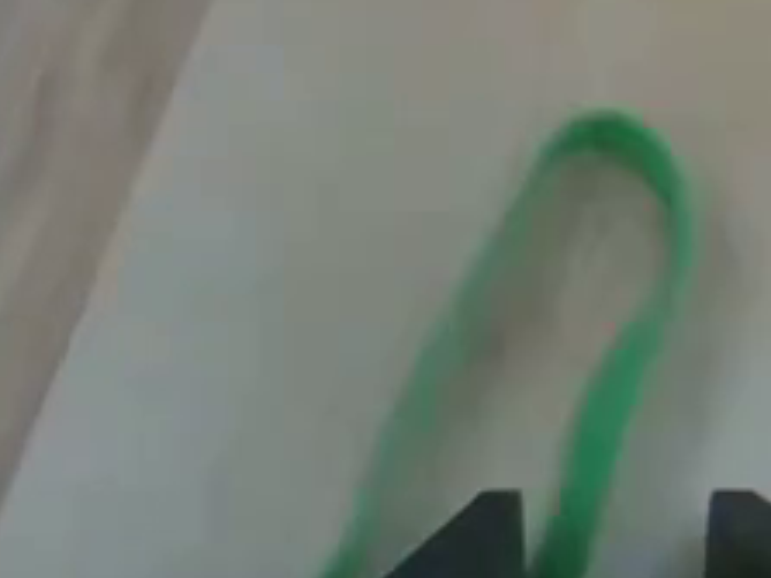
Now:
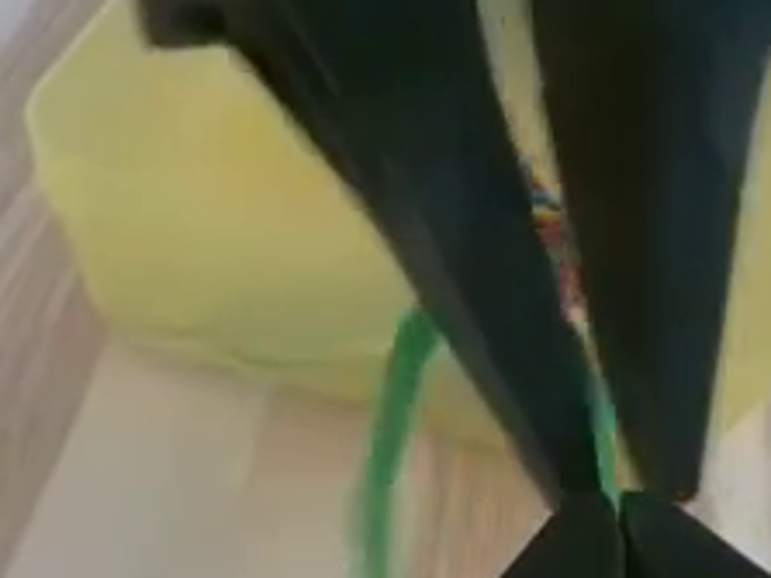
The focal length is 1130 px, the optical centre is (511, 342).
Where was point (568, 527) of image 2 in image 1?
on the gripper
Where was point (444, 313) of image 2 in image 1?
moved
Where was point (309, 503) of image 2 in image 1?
out of view
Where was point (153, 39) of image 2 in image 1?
moved
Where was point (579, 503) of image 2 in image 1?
on the gripper
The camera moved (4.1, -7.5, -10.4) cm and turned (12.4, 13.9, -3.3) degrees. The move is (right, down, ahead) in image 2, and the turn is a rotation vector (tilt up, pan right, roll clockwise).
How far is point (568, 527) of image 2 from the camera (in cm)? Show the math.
Match in image 1: it moves with the camera, so can't triangulate
Depth by eye ≈ 9.6 cm
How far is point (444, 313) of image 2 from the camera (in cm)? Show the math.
Match in image 1: it moved, so can't triangulate
Depth by eye ≈ 12.0 cm
